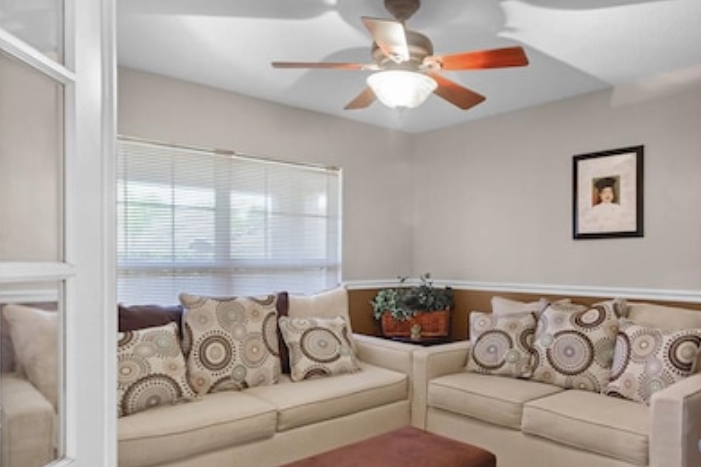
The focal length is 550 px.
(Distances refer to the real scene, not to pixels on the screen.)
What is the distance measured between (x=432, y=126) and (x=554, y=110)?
3.67 ft

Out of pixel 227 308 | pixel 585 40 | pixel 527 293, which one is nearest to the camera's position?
pixel 585 40

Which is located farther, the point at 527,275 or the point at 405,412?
the point at 527,275

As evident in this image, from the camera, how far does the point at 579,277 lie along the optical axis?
3.63 metres

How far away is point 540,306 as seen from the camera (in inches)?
138

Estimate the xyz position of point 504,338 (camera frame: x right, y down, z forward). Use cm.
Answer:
(99, 67, 334)

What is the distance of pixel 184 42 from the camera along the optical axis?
3.13 m

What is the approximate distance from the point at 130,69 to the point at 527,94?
251 centimetres

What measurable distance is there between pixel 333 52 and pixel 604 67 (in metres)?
1.60

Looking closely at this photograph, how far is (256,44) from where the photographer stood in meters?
3.09

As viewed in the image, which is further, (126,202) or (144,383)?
(126,202)

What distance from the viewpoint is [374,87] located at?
259 cm

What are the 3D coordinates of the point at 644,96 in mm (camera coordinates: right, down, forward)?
(1885, -881, 3322)

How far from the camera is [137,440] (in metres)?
2.46

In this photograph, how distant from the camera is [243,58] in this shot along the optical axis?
331 cm

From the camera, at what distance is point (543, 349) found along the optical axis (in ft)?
10.3

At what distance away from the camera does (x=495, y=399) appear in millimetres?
2871

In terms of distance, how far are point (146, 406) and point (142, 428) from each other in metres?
0.27

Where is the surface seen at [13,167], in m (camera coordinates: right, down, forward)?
(-0.44, -0.08, 0.82)

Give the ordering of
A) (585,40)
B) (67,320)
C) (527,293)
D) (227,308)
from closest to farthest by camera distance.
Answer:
(67,320) < (585,40) < (227,308) < (527,293)

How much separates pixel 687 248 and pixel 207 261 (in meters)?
3.11

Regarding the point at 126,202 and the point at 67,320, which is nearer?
the point at 67,320

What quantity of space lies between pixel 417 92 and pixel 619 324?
5.77ft
